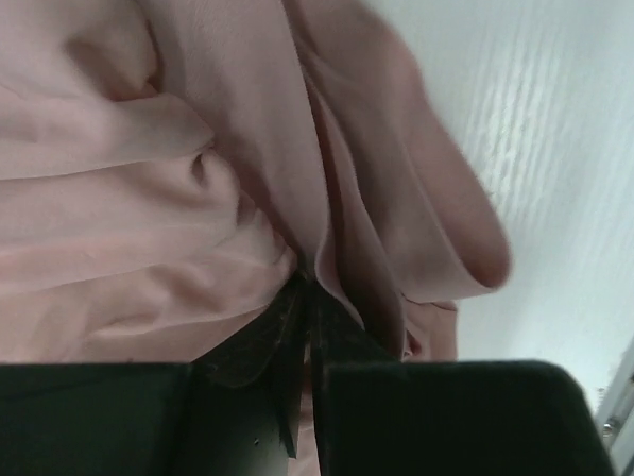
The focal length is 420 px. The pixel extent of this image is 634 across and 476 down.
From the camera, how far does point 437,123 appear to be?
0.117m

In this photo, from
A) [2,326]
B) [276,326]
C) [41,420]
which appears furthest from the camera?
[2,326]

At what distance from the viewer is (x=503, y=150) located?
121 mm

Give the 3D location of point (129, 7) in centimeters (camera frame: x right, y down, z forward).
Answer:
(-4.6, -5.7, 10.3)

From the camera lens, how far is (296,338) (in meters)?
0.091

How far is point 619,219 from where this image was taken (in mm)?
125

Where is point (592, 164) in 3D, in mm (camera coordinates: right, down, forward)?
(80, -22, 119)

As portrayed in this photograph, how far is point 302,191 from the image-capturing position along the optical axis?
0.120m

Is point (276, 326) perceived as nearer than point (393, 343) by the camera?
Yes

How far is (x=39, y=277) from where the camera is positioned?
0.429ft

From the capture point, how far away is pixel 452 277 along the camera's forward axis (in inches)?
4.91

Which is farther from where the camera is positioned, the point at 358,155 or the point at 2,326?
the point at 2,326

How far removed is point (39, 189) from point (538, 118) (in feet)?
0.471

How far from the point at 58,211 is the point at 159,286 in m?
0.036

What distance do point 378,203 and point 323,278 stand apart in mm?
28

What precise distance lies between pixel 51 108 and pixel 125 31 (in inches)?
1.11

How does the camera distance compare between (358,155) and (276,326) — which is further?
(358,155)

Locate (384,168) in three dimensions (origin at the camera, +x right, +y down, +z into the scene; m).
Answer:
(0.019, -0.020, 0.119)

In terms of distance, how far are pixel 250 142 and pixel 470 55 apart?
65 millimetres

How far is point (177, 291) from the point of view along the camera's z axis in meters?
0.133

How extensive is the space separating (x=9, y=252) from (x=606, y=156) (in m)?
0.180

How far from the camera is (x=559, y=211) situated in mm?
127

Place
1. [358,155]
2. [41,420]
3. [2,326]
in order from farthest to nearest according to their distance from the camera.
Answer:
1. [2,326]
2. [358,155]
3. [41,420]
